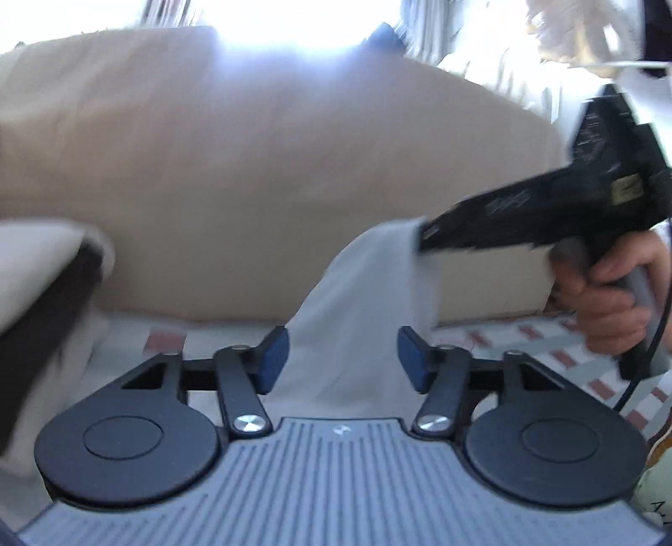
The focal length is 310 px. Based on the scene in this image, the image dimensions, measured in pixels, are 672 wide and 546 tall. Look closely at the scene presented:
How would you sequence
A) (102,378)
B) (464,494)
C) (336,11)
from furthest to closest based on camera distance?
(336,11) > (102,378) > (464,494)

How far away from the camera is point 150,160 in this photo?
1.527ft

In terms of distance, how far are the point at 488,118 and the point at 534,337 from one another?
595 millimetres

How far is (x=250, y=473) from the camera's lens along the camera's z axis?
48mm

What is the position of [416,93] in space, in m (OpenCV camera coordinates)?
(0.150, -0.370, 0.544)

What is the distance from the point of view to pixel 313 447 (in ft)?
0.188

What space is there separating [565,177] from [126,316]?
0.703 meters

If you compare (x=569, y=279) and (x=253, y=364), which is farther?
(x=569, y=279)

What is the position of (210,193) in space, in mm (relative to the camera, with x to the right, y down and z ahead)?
(-238, -150, 515)

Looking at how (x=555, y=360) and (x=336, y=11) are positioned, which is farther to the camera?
(x=336, y=11)

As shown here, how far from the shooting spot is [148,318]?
0.547m

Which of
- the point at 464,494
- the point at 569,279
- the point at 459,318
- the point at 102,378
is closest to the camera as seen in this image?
the point at 464,494

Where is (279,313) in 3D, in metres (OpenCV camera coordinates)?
(-0.128, 0.075, 0.628)

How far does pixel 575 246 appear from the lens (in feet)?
0.494

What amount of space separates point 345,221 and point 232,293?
0.860 feet

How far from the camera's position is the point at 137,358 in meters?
0.432

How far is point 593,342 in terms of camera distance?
0.163 metres

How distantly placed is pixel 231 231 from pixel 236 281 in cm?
9.8

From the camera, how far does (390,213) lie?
0.611 metres

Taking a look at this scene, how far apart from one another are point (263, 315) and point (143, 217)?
31.2 centimetres

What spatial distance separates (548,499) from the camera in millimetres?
36

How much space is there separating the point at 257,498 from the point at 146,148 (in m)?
0.602

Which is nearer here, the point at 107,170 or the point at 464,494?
the point at 464,494
